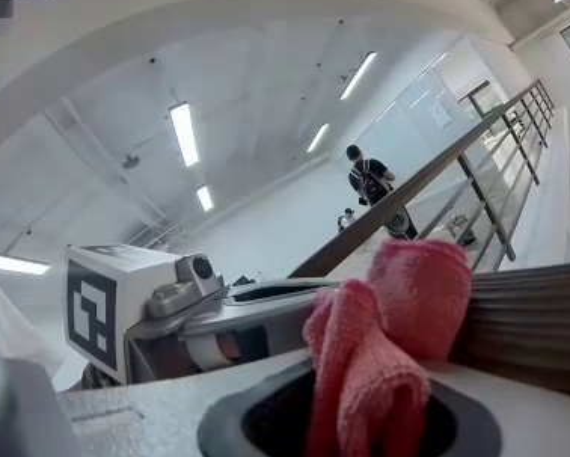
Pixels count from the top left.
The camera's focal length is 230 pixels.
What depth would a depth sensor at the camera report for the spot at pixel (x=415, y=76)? 11.6 feet.
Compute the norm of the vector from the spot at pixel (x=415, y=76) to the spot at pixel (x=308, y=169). 11.3 feet.
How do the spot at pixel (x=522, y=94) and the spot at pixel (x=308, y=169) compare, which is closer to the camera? The spot at pixel (x=522, y=94).
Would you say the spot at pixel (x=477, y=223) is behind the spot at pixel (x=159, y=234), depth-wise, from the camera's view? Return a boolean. False
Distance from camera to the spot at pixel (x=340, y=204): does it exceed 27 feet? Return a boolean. False
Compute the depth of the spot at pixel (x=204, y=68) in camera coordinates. 9.3 feet.
